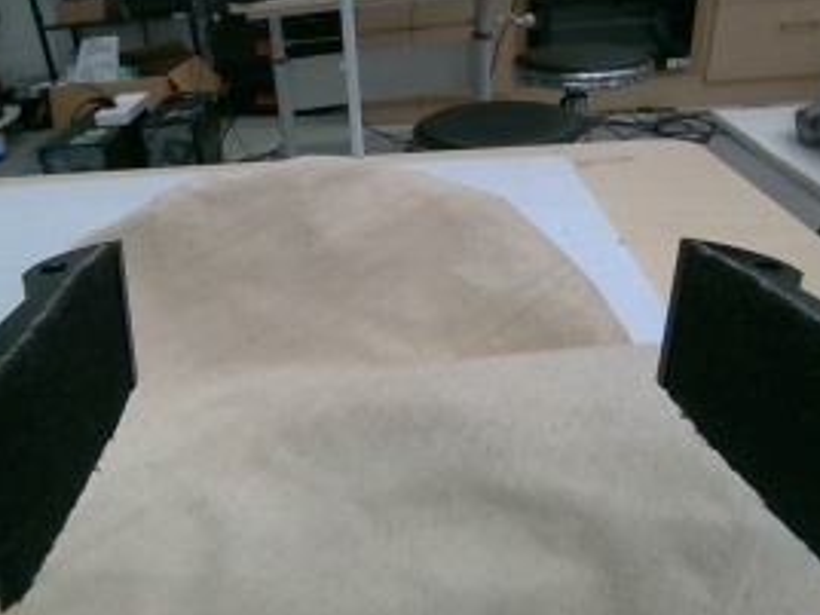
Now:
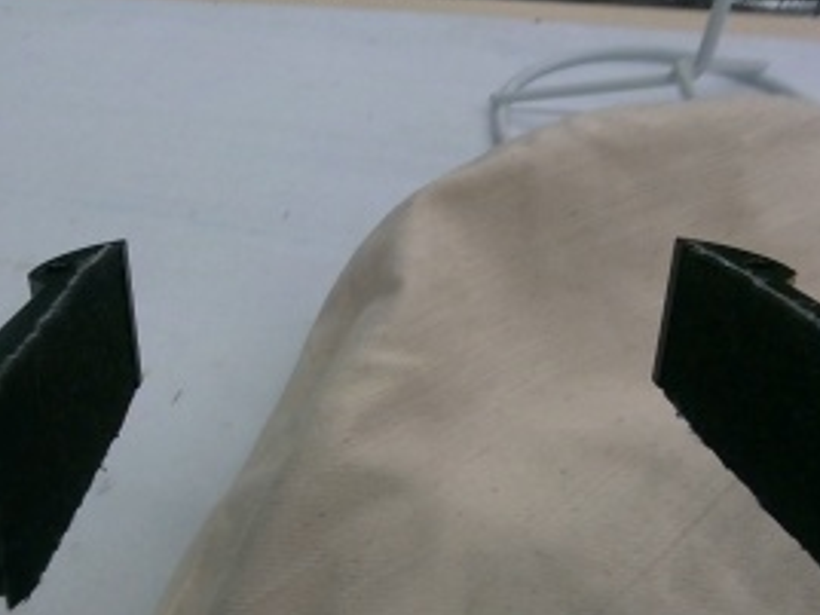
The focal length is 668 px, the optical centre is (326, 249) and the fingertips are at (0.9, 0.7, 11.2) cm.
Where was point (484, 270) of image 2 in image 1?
[135, 293]
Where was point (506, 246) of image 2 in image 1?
[147, 274]
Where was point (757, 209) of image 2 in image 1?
[320, 227]
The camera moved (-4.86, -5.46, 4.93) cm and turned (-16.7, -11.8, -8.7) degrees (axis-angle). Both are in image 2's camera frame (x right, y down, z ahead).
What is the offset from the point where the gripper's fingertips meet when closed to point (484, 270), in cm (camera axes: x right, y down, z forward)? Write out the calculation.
Same point in image 1: (135, 293)
Lens distortion: small
Without the rotation = (135, 293) rotated by (16.7, 11.8, 8.7) degrees = (285, 79)
Disparity in x = 285 - 484 = -199 px
Pixels from centre = 285 - 326 = -41 px
Depth = (focal length * move right - pixels from centre * move ahead) / disparity = (668 * (-4.86) - (-41) * 4.93) / (-199) = (-3246.48 - (-202.13)) / (-199) = -3044.35 / (-199) = 15.3 cm
Right of the camera = (x - centre x) * depth / focal length = (484 - 326) * 15.3 / 668 = 3.6 cm
Down from the camera = (y - centre y) * depth / focal length = (270 - 249) * 15.3 / 668 = 0.5 cm
Offset = (right, down, depth) - fingertips = (3.6, 0.5, 15.3) - (0.9, 0.7, 11.2) = (2.7, -0.2, 4.1) cm
Between the fingers? no
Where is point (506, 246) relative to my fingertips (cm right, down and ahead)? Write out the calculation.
Same point in image 1: (147, 274)
Lens distortion: small
Without the rotation = (147, 274) rotated by (16.7, 11.8, 8.7) degrees = (298, 61)
Disparity in x = 298 - 506 = -208 px
Pixels from centre = 298 - 326 = -28 px
Depth = (focal length * move right - pixels from centre * move ahead) / disparity = (668 * (-4.86) - (-28) * 4.93) / (-208) = (-3246.48 - (-138.04)) / (-208) = -3108.44 / (-208) = 14.9 cm
Right of the camera = (x - centre x) * depth / focal length = (506 - 326) * 14.9 / 668 = 4.0 cm
Down from the camera = (y - centre y) * depth / focal length = (246 - 249) * 14.9 / 668 = -0.1 cm
Offset = (right, down, depth) - fingertips = (4.0, -0.1, 14.9) - (0.9, 0.7, 11.2) = (3.1, -0.8, 3.7) cm
Between the fingers? no
